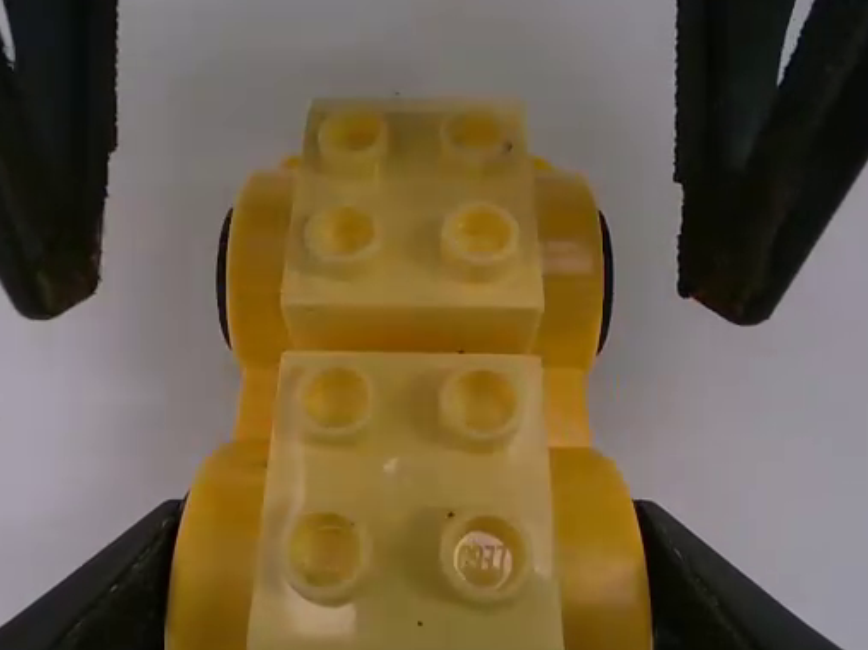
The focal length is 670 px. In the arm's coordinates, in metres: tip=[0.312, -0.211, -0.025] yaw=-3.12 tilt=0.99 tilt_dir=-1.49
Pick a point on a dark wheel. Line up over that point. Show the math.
Dark wheel: pixel (221, 259)
Where the gripper would land: (401, 541)
Gap right in the image ≈ -0.025 m
Gap up in the image ≈ 0.038 m
Image right, in the arm's axes = (cos(yaw), sin(yaw)) = (cos(-3.12), sin(-3.12)) = (-1.000, -0.022)
Image up, in the arm's axes = (-sin(yaw), cos(yaw)) = (0.022, -1.000)
Move = gap right × image right + gap up × image up = -0.025 × (-1.000, -0.022) + 0.038 × (0.022, -1.000) = (0.026, -0.037) m
Target = tip + move = (0.312, -0.211) + (0.026, -0.037) = (0.338, -0.248) m
Distance to move = √(0.026² + (-0.037)²) = 0.045 m
Lined up before the move (within 0.02 m)? 0.045 ≥ 0.02, so no
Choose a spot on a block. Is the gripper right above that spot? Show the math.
Block: pixel (408, 587)
Where the gripper would land: (401, 541)
Gap right in the image ≈ 0.003 m
Gap up in the image ≈ -0.010 m
Image right, in the arm's axes = (cos(yaw), sin(yaw)) = (cos(-3.12), sin(-3.12)) = (-1.000, -0.022)
Image up, in the arm's axes = (-sin(yaw), cos(yaw)) = (0.022, -1.000)
Move = gap right × image right + gap up × image up = 0.003 × (-1.000, -0.022) + (-0.010) × (0.022, -1.000) = (-0.003, 0.010) m
Target = tip + move = (0.312, -0.211) + (-0.003, 0.010) = (0.309, -0.201) m
Distance to move = √((-0.003)² + 0.010²) = 0.010 m
Lined up (within 0.02 m)? 0.010 < 0.02, so yes
